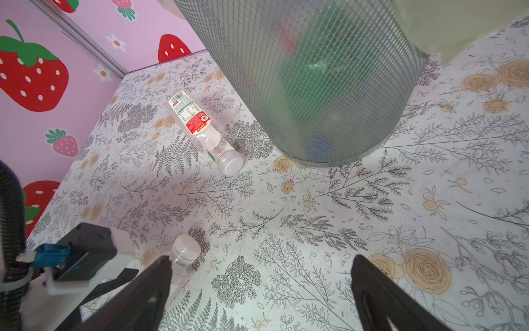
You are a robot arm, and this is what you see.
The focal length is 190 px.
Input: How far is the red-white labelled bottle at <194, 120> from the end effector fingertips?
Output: 11.7 inches.
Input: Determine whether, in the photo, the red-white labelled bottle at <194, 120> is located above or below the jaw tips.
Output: Above.
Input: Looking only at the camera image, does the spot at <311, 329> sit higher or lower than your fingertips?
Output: Lower.
